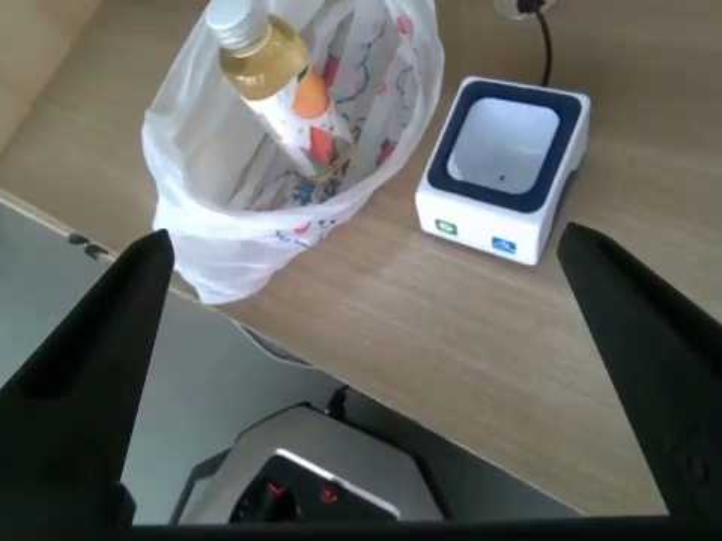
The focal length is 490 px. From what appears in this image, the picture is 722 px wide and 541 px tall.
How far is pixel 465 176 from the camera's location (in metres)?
0.365

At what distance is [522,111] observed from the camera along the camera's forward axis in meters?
0.362

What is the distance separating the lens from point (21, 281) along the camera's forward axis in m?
1.605

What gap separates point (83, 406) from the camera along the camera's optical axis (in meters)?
0.073

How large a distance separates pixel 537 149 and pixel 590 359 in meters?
0.152

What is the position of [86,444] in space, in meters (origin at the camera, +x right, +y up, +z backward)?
(-0.043, -0.027, -0.073)

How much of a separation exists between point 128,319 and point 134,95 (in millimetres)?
620

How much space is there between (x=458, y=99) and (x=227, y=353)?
3.419 feet

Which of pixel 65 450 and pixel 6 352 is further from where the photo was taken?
pixel 6 352

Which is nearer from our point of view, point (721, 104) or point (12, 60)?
point (721, 104)

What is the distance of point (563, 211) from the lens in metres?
0.394

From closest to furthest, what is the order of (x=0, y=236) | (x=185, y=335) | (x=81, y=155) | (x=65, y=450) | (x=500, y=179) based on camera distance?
(x=65, y=450) < (x=500, y=179) < (x=81, y=155) < (x=185, y=335) < (x=0, y=236)

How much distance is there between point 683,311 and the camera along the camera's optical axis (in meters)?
0.091

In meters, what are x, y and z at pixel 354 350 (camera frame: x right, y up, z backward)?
(-0.006, -0.066, -0.403)

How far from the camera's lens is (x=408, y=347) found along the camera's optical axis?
15.38 inches

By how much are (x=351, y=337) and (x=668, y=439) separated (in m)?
0.327

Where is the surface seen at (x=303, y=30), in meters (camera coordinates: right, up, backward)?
(-0.062, 0.258, -0.517)

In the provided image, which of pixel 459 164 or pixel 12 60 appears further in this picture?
pixel 12 60

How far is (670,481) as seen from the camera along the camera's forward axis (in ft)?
0.288

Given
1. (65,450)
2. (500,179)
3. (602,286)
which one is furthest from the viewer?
(500,179)

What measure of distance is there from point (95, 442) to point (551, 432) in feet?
1.078

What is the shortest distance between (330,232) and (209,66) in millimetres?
202

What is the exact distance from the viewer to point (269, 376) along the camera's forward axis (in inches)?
47.44
